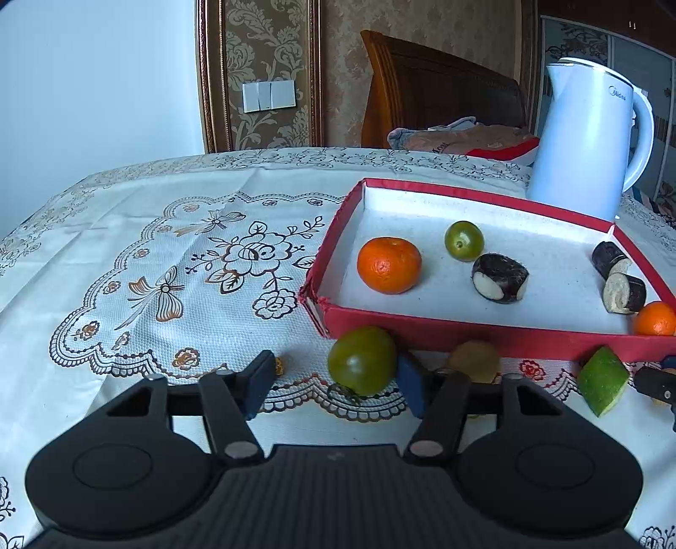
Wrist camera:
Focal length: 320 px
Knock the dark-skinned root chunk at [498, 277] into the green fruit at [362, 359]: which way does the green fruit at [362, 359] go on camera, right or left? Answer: left
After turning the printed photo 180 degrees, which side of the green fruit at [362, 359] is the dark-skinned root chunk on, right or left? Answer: left
